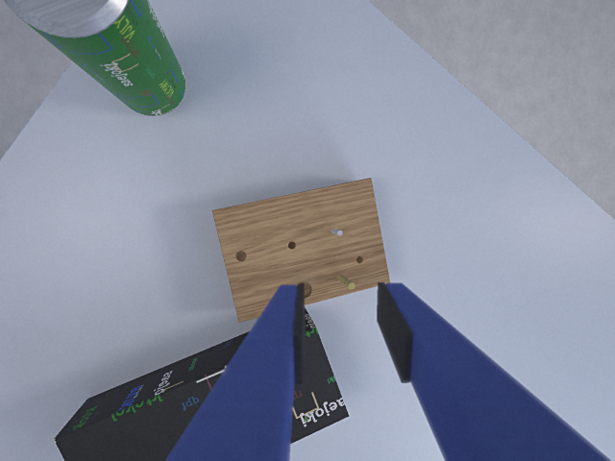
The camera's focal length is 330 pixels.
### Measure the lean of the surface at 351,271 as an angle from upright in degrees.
90 deg

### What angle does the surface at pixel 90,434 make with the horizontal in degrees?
0 deg

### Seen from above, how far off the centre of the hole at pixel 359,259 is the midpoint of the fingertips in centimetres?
5.8 cm

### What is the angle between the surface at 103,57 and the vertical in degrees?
0 deg

